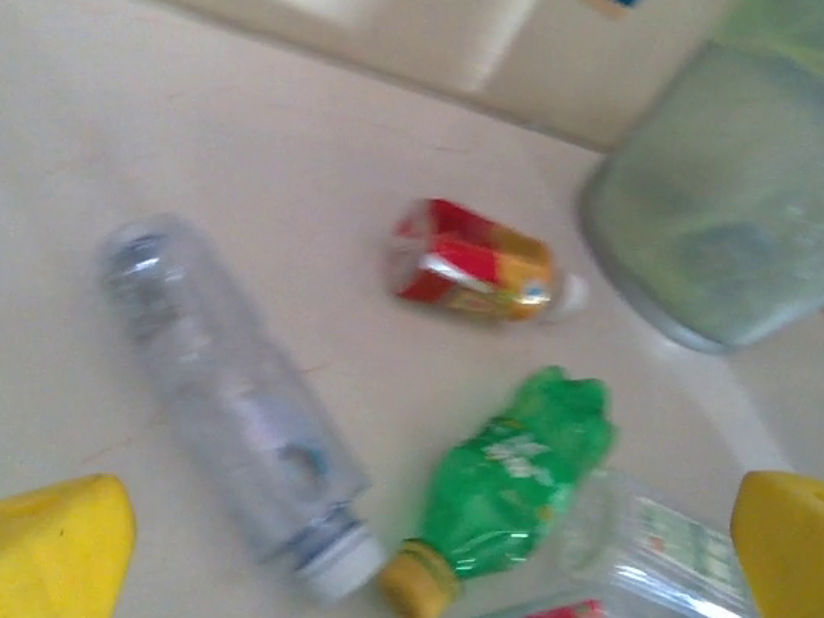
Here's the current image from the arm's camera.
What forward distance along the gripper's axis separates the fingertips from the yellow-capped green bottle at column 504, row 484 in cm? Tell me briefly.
Looks like 13.6cm.
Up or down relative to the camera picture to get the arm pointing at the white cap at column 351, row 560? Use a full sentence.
Shift down, then it points at the white cap at column 351, row 560.
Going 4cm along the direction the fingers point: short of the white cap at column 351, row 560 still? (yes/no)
Yes
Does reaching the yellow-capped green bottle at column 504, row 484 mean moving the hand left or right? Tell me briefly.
Should be right.
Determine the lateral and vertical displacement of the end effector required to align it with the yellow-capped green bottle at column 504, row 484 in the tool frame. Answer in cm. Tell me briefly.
You'd move 3.5cm to the right and 12.8cm down.
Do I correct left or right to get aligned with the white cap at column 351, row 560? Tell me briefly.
My answer: left.
